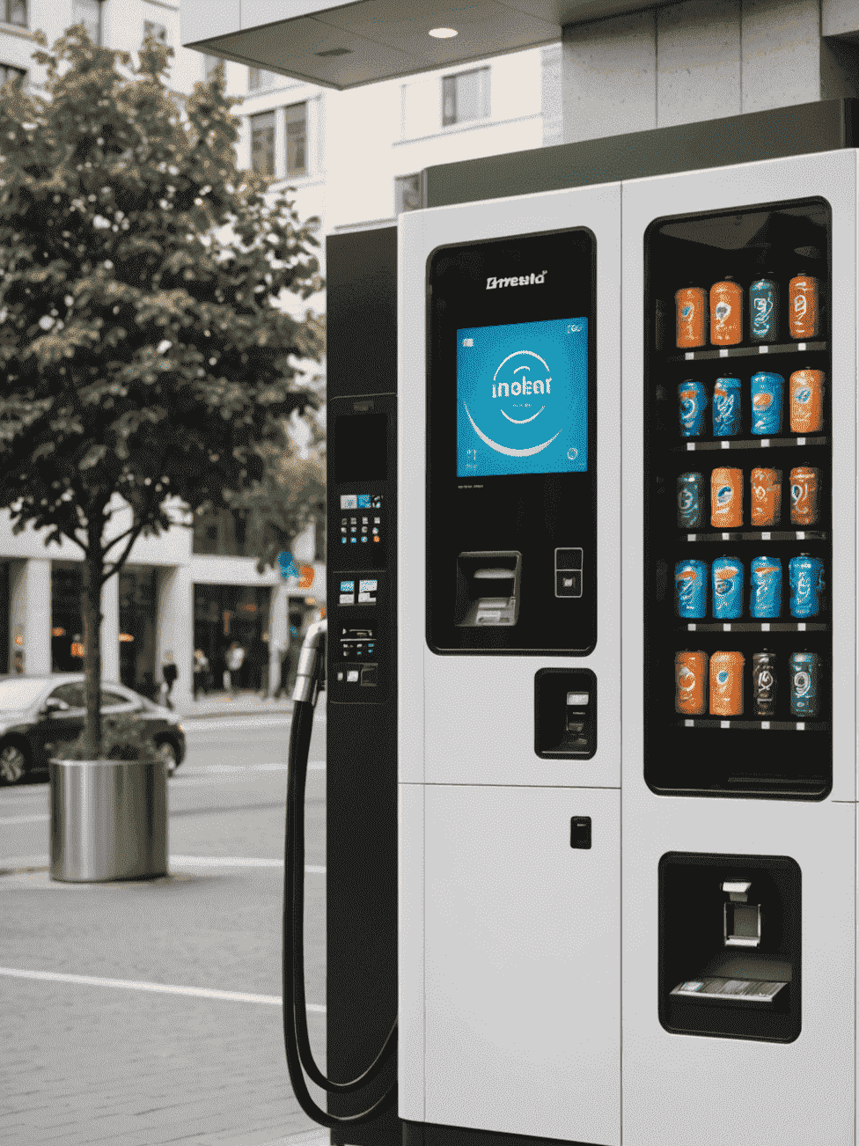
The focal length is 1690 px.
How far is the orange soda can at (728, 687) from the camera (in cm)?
471.5
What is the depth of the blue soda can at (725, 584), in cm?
473.0
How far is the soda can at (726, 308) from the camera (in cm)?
469.9
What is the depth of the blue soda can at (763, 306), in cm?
466.0
